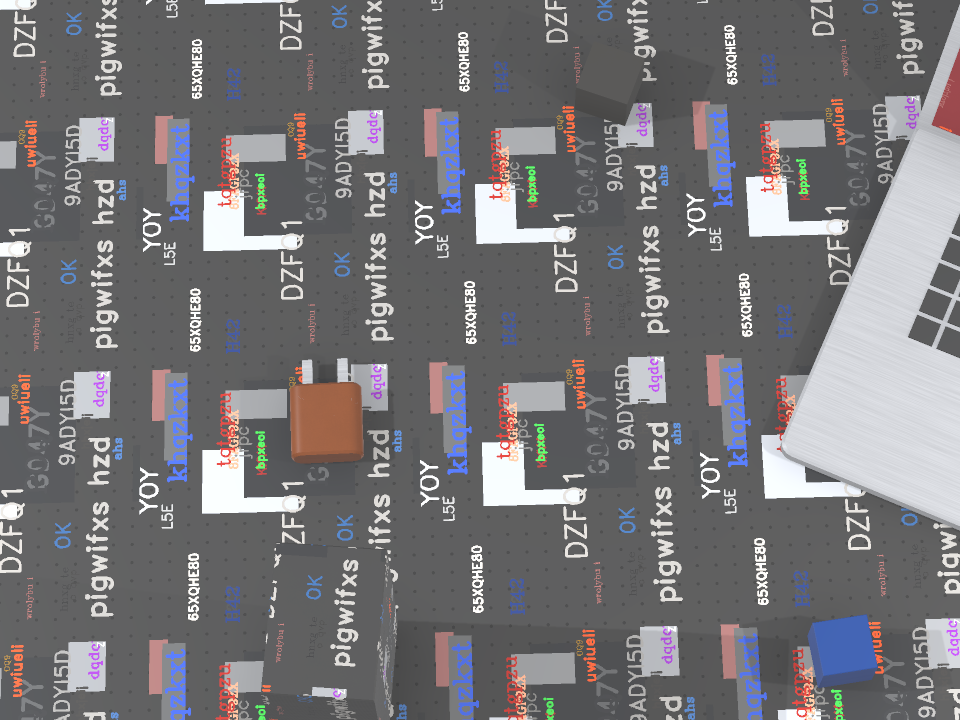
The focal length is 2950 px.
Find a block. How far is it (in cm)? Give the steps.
Location: (842, 651)
Edges: (837, 619), (847, 682)
Apparent size = sqrt((847 - 837)**2 + (682 - 619)**2) = 64 px
Actual size ~ 3.8 cm
Distance from the camera = focal length * actual size / apparent size = 2950 * 3.8 / 64 = 175.2 cm
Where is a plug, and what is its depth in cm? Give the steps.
Location: (326, 418)
Edges: (290, 411), (361, 409)
Apparent size = sqrt((361 - 290)**2 + (411 - 409)**2) = 71 px
Actual size ~ 4.4 cm
Distance from the camera = focal length * actual size / apparent size = 2950 * 4.4 / 71 = 182.8 cm
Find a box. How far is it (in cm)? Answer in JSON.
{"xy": [329, 634], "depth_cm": 162.0}
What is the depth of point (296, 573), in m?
1.631
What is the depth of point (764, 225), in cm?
187.9
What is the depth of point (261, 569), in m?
1.807
